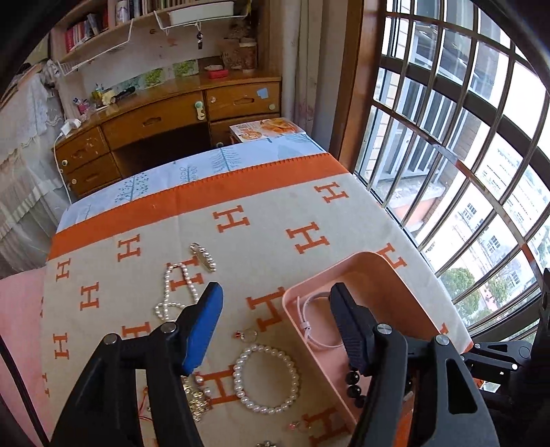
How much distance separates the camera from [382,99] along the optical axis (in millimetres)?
630

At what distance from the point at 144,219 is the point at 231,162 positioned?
204 millimetres

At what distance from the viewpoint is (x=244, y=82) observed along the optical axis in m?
0.723

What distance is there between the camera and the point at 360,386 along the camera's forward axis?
0.164 metres

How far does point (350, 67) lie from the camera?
546 mm

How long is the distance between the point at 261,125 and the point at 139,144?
61.9 cm

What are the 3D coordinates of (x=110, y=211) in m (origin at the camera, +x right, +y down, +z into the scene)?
(-0.324, -0.042, 0.326)

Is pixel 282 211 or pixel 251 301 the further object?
pixel 282 211

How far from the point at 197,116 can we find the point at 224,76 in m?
0.252

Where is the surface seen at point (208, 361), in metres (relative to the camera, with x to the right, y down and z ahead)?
(-0.071, 0.138, 0.190)

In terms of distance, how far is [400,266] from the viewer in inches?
10.23

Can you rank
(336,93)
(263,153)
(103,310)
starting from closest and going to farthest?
1. (103,310)
2. (263,153)
3. (336,93)

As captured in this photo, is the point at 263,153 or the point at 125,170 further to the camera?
the point at 125,170

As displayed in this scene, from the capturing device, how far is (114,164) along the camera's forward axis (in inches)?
30.42

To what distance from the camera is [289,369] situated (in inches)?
7.36

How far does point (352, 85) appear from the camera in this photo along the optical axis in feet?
1.920

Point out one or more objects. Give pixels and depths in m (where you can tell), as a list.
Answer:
- small silver brooch [202,256]: 0.270 m
- long pearl necklace [176,292]
- round pearl bracelet [266,378]
- wooden desk [172,113]: 0.724 m
- beige blanket [261,220]: 0.311 m
- pink tray [389,263]

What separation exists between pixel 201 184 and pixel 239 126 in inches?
19.60
